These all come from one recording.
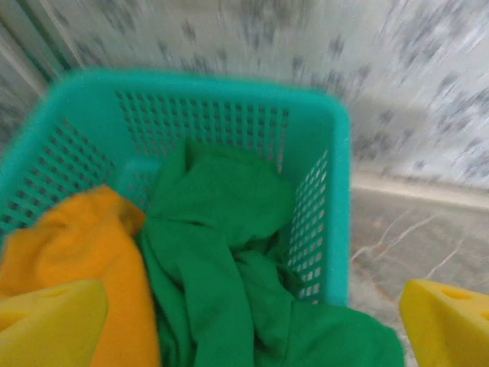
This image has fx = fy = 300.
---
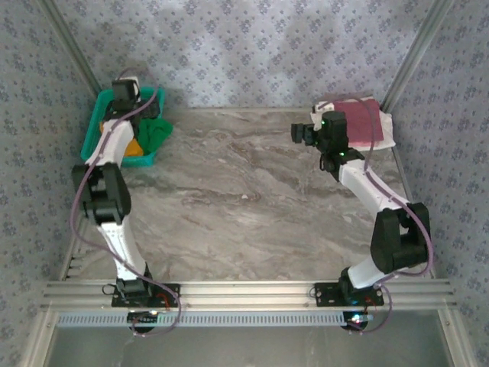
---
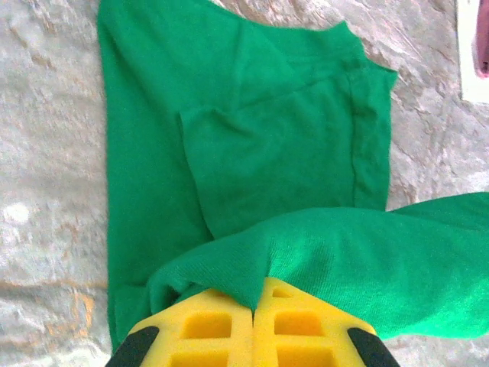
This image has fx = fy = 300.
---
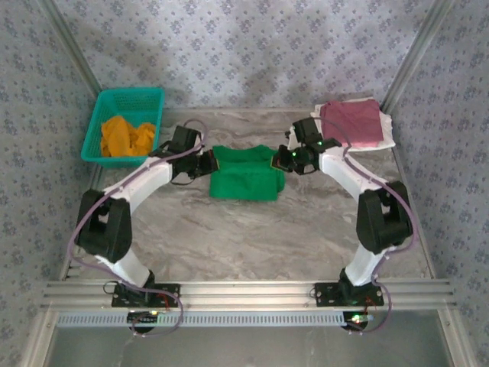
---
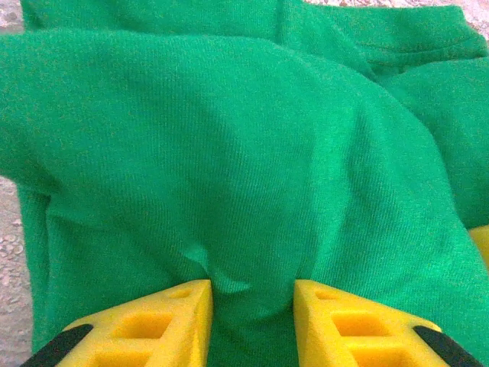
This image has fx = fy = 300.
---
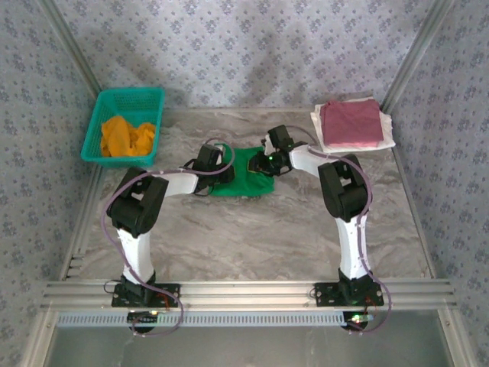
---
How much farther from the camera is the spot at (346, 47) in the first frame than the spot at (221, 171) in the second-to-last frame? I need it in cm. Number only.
14.7

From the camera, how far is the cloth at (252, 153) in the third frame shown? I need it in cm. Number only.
22.2

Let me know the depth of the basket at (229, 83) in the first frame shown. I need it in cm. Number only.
26.0

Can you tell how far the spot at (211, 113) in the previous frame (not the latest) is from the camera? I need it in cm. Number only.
7.4

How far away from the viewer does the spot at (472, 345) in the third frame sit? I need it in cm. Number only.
41.4

